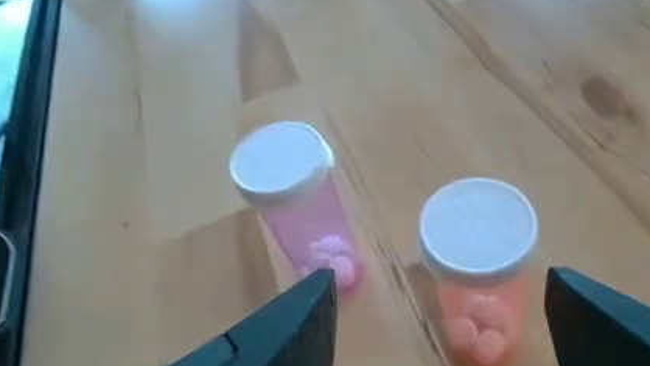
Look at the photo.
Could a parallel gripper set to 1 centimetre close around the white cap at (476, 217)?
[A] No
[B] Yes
A
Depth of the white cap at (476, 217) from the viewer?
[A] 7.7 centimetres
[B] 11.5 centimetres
B
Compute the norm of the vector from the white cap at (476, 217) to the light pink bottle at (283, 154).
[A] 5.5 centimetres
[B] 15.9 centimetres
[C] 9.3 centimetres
A
